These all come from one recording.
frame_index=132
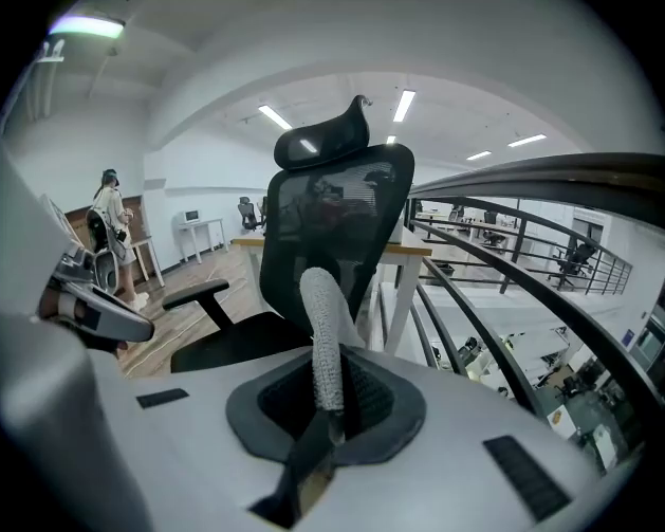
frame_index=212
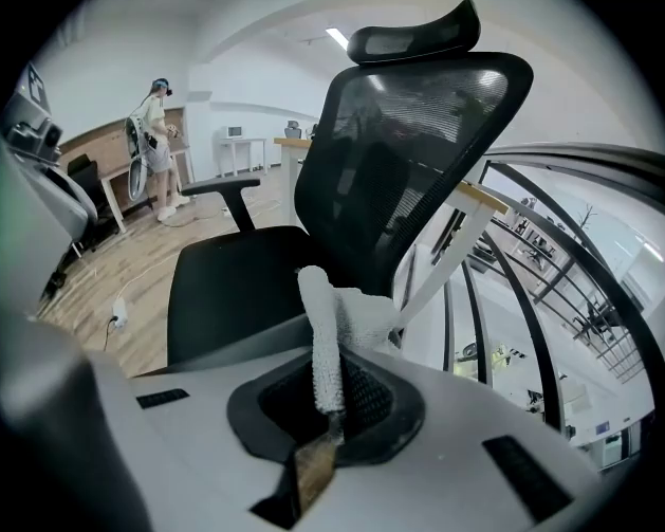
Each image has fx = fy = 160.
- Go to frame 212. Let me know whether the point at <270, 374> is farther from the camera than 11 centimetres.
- no
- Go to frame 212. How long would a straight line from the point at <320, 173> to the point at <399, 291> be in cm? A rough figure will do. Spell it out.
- ninety-three centimetres
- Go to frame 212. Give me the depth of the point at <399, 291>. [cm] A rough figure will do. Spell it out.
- one hundred six centimetres
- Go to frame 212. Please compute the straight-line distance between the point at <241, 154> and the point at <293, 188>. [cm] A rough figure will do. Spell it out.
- three hundred thirty-five centimetres
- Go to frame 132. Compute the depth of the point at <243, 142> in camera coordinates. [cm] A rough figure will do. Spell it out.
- three hundred thirty-two centimetres
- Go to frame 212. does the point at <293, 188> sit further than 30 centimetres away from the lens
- yes
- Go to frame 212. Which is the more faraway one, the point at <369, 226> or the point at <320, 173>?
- the point at <320, 173>
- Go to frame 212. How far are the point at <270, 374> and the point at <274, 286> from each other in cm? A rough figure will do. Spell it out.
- thirty-four centimetres
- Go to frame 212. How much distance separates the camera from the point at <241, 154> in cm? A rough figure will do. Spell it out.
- two hundred seventy centimetres
